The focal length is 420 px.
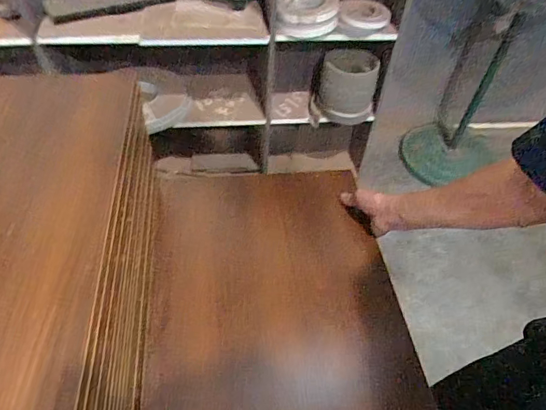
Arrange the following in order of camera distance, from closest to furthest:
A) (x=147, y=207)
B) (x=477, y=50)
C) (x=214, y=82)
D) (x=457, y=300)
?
(x=147, y=207), (x=457, y=300), (x=214, y=82), (x=477, y=50)

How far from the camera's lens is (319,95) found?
5.479ft

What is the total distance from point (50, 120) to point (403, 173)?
1.742 m

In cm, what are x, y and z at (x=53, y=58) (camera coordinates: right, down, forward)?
(-71.4, -47.7, 136.3)

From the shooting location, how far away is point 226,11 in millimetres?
1402

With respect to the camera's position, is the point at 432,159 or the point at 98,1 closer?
the point at 98,1

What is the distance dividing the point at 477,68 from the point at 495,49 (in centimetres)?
12.4

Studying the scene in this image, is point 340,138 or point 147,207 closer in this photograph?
point 147,207

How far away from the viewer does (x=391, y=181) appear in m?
2.096

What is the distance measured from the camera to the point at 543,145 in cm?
44.9

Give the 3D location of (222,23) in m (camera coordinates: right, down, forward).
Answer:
(-0.165, -0.594, 1.374)

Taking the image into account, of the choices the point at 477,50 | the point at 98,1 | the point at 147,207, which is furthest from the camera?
the point at 477,50

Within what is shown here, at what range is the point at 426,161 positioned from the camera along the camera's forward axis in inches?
83.29

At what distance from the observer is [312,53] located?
5.732 feet

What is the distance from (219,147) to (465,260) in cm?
113.3

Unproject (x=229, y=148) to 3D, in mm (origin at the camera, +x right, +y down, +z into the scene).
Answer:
(-190, -247, 1841)

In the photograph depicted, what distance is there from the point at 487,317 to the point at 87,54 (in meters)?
1.706

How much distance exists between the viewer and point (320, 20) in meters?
1.413

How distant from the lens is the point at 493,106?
2.248 metres

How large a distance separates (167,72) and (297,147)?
0.672 m

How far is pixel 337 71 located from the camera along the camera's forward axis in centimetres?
158.3

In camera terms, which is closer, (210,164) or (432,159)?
(210,164)

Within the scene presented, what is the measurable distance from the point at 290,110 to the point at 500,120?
1362 millimetres
